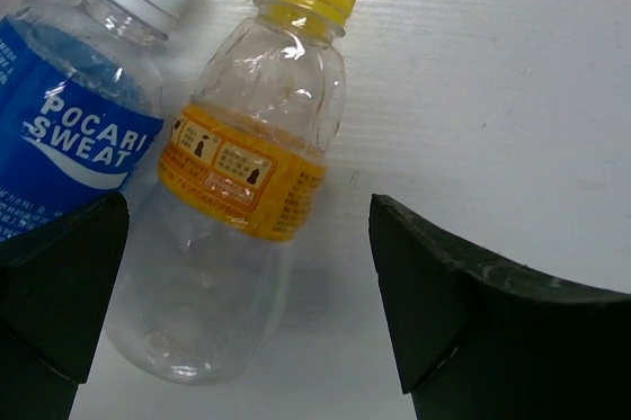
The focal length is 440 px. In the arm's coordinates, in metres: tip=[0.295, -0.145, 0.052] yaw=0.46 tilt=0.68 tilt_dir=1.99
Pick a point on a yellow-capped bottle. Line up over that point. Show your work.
Yellow-capped bottle: pixel (248, 173)
Spot straight below the gripper: (246, 203)
Gap right in the picture ≈ 0.001 m
Gap up in the picture ≈ 0.014 m
Picture right, in the arm's axes = (cos(yaw), sin(yaw)) = (cos(0.46), sin(0.46)) = (0.896, 0.444)
Picture up, in the arm's axes = (-sin(yaw), cos(yaw)) = (-0.444, 0.896)
Move = gap right * picture right + gap up * picture up = 0.001 * (0.896, 0.444) + 0.014 * (-0.444, 0.896) = (-0.005, 0.013) m
Goal = tip + move = (0.295, -0.145) + (-0.005, 0.013) = (0.290, -0.132) m
Length of the move = sqrt((-0.005)^2 + 0.013^2) = 0.014 m
Lined up before the move (within 0.02 m)? 0.014 < 0.02, so yes
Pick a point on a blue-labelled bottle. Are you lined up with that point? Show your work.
Blue-labelled bottle: pixel (33, 139)
Spot straight below the gripper: (246, 203)
Gap right in the picture ≈ -0.059 m
Gap up in the picture ≈ 0.026 m
Picture right, in the arm's axes = (cos(yaw), sin(yaw)) = (cos(0.46), sin(0.46)) = (0.896, 0.444)
Picture up, in the arm's axes = (-sin(yaw), cos(yaw)) = (-0.444, 0.896)
Move = gap right * picture right + gap up * picture up = -0.059 * (0.896, 0.444) + 0.026 * (-0.444, 0.896) = (-0.064, -0.003) m
Goal = tip + move = (0.295, -0.145) + (-0.064, -0.003) = (0.231, -0.148) m
Length of the move = sqrt((-0.064)^2 + (-0.003)^2) = 0.064 m
Lined up (within 0.02 m)? 0.064 >= 0.02, so no
